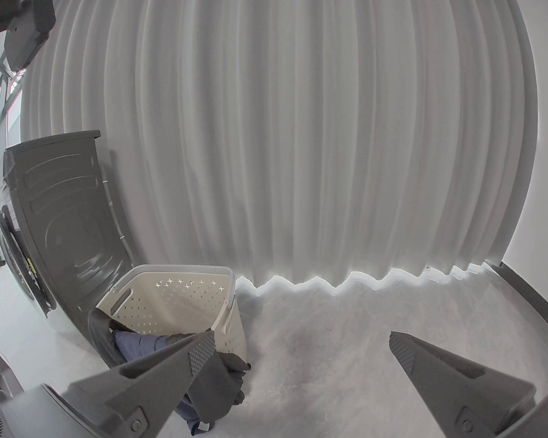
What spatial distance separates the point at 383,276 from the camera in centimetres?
84.5

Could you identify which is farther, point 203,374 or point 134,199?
point 134,199

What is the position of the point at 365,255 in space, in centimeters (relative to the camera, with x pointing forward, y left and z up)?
(87.1, -45.7, -17.9)

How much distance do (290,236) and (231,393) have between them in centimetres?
63.0

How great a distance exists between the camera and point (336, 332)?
64.2 centimetres

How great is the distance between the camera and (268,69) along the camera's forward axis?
59.8cm

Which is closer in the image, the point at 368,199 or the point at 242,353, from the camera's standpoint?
the point at 242,353

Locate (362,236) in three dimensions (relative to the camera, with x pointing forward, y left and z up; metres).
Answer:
(0.813, -0.411, -0.076)

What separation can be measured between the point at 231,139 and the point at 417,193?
82.3cm

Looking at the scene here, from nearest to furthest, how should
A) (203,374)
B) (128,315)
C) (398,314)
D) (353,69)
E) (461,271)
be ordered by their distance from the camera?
1. (203,374)
2. (128,315)
3. (353,69)
4. (398,314)
5. (461,271)

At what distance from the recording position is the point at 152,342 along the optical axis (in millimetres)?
313

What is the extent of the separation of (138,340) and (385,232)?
0.956 meters

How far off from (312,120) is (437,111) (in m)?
0.555

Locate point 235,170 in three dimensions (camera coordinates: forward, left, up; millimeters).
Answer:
(766, 158, 199)

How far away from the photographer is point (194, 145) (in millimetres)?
680

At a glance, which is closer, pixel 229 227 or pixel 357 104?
pixel 357 104

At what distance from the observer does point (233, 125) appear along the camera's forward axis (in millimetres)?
695

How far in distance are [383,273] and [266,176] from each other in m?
0.742

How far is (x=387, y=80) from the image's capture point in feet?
1.885

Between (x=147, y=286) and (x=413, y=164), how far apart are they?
1.103 meters

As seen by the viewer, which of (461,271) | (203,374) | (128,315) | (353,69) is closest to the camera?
(203,374)

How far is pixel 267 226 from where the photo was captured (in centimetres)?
81.7

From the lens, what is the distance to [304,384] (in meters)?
0.464
